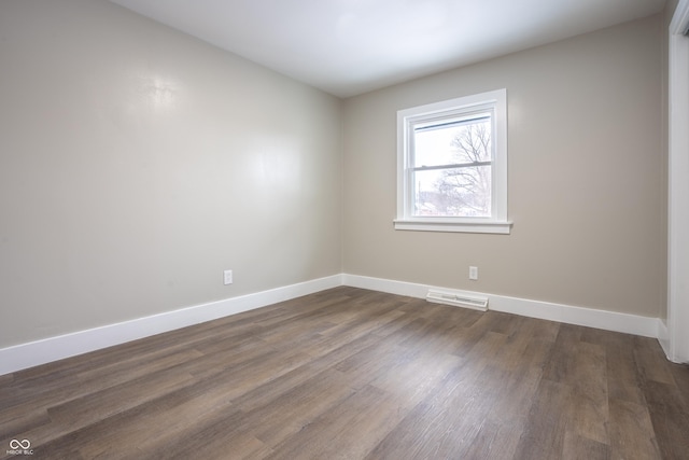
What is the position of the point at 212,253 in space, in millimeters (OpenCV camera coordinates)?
(-1185, 213, 2885)

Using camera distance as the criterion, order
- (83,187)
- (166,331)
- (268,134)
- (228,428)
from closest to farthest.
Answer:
(228,428)
(83,187)
(166,331)
(268,134)

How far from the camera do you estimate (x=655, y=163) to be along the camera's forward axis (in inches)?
94.2

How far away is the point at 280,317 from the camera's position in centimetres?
296

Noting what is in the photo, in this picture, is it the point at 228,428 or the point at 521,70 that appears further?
the point at 521,70

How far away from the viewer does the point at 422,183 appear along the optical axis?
365 cm

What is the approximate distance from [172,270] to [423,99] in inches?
119

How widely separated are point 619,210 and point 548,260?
634 millimetres

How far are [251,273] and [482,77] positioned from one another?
2976 millimetres

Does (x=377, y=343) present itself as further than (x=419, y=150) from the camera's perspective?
No

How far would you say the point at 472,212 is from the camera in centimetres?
331

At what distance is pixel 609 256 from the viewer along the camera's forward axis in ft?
8.45

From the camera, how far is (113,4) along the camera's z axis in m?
2.25

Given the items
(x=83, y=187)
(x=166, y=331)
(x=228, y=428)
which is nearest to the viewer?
(x=228, y=428)

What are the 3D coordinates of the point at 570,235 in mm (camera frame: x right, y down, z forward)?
(1918, 46, 2730)

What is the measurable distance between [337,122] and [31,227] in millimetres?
3182

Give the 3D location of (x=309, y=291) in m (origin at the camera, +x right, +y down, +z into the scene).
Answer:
(-0.42, 0.73, 3.81)

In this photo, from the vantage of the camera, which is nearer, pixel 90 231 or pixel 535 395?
pixel 535 395

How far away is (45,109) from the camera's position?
2.01 m

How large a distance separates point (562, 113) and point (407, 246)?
190 cm

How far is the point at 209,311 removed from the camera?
2852 millimetres

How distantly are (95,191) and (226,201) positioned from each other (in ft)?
3.23

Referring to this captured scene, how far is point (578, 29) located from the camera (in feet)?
8.42
